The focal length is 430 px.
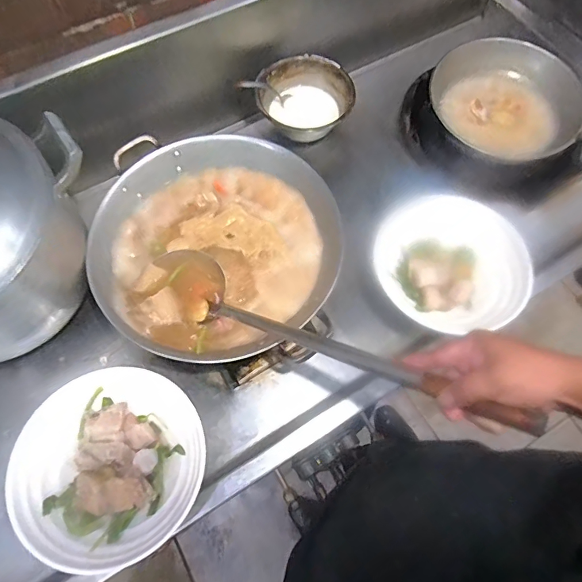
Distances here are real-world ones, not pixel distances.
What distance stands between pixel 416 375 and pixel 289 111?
59.8cm

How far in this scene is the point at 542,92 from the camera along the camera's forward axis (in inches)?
32.72

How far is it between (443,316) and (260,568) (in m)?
0.988

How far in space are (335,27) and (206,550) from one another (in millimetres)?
1368

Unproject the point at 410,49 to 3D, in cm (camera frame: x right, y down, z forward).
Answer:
(29.1, -58.7, 105.3)

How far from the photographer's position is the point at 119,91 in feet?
2.466

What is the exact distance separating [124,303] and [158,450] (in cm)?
20.6

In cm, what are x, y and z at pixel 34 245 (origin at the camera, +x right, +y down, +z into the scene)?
(-31.6, -5.6, 53.4)

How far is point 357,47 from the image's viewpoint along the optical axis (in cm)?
100.2

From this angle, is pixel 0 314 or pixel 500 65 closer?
pixel 0 314

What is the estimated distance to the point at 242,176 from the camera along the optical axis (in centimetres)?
71.1

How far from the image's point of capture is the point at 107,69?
2.371 feet

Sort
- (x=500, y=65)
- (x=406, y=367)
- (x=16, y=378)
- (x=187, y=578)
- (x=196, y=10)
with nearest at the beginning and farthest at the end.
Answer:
(x=406, y=367) → (x=16, y=378) → (x=196, y=10) → (x=500, y=65) → (x=187, y=578)

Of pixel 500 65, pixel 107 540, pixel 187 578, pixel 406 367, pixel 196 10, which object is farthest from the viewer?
pixel 187 578

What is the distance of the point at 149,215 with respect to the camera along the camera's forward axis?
68.2 centimetres

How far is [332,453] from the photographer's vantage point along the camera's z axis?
64.4 centimetres

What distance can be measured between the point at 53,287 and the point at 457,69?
0.786m

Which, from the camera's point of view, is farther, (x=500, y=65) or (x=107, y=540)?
(x=500, y=65)

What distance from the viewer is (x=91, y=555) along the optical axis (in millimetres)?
493

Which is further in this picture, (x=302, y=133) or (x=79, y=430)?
(x=302, y=133)

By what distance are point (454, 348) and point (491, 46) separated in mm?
695

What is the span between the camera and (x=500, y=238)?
26.35 inches

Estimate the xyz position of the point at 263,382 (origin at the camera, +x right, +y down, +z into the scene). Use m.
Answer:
(-0.042, 0.137, 0.649)
